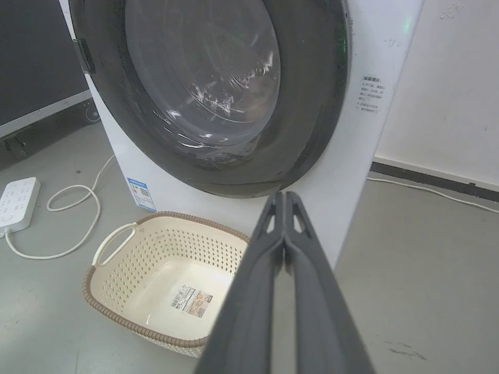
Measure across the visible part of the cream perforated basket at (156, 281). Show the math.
Physical size ≈ 25.5 cm
Edges: (135, 333), (185, 215)
Apparent size = √((185 − 135)² + (333 − 215)²) = 128 px
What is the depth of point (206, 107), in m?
0.50
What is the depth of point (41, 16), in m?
0.88
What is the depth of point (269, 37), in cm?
35.5
